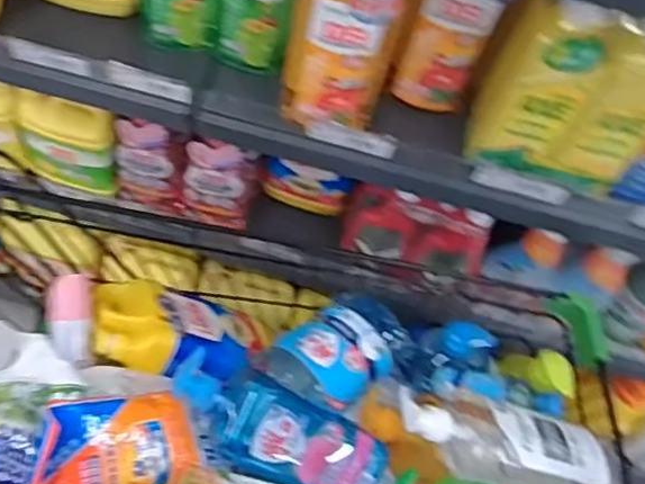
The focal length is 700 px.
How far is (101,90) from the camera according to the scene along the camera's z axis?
88.9 centimetres

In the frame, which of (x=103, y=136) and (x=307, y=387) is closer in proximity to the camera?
(x=307, y=387)

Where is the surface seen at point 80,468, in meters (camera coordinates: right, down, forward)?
(-0.236, 0.221, 0.652)

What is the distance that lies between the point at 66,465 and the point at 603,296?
80.8cm

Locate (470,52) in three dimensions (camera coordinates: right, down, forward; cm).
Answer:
(16.8, -22.1, 84.6)

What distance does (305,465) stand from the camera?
2.325ft

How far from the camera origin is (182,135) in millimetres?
1028

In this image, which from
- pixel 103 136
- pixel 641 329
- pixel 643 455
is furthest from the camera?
pixel 643 455

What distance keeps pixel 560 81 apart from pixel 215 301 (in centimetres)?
53.0

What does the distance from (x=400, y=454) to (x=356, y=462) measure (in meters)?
0.105

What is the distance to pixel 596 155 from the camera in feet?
2.727

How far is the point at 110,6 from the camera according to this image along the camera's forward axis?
0.897m

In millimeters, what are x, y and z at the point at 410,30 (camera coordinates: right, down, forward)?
(97, -240, 820)

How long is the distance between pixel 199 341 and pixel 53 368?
19.0 cm

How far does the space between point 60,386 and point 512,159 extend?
57.8 cm

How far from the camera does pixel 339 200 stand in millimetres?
1203

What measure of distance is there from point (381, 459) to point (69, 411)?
13.28 inches

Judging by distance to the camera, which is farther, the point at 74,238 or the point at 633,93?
the point at 74,238

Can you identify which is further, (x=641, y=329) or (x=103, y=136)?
(x=641, y=329)

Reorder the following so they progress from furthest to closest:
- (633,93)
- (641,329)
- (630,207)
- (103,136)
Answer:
(641,329) > (103,136) > (630,207) > (633,93)

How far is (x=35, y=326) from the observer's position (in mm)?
807

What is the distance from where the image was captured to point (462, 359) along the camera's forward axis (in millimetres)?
943

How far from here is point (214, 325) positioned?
90.4cm
